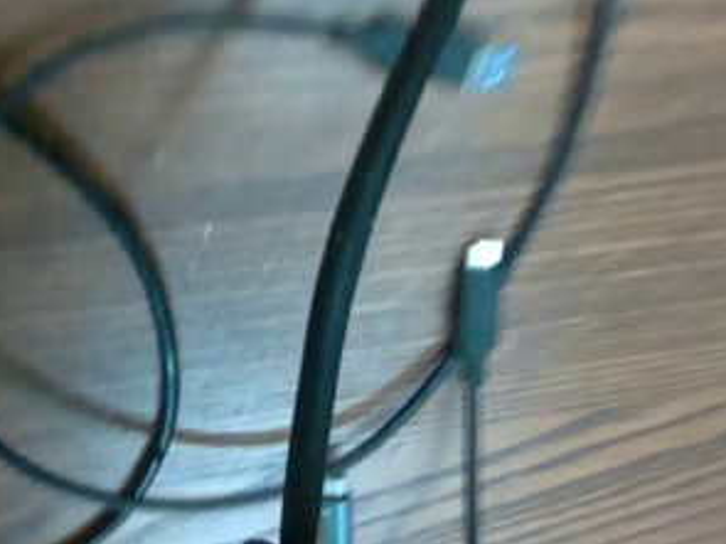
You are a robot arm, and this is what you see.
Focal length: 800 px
<question>What's the distance from my viewpoint to pixel (55, 402), in cm? Number only.</question>
<answer>21.8</answer>
<question>What's the distance from my viewpoint to pixel (185, 464), in cm? Number only.</question>
<answer>23.5</answer>
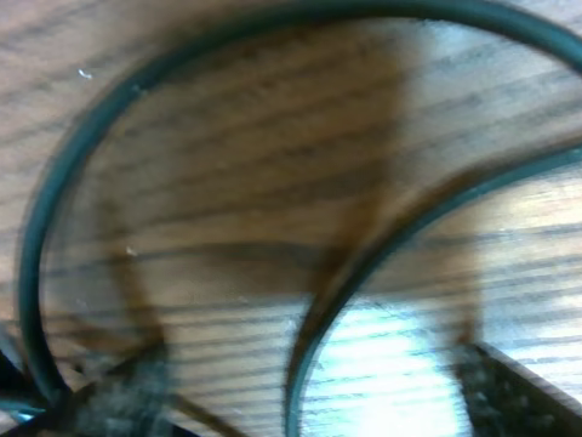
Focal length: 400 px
<question>What's the distance from my viewpoint to pixel (220, 159), in cm? Number only.</question>
<answer>7.8</answer>
<question>What's the distance from my viewpoint to pixel (34, 69), in cm? Number only.</question>
<answer>7.4</answer>
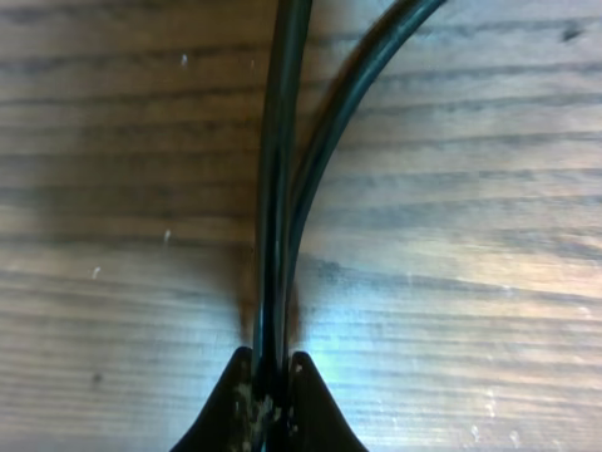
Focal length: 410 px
<question>What's the distance from my viewpoint to pixel (238, 264), in cm? Number only.</question>
<answer>9.1</answer>
<question>What's the distance from my viewpoint to pixel (179, 251), in cm? Number only.</question>
<answer>8.8</answer>
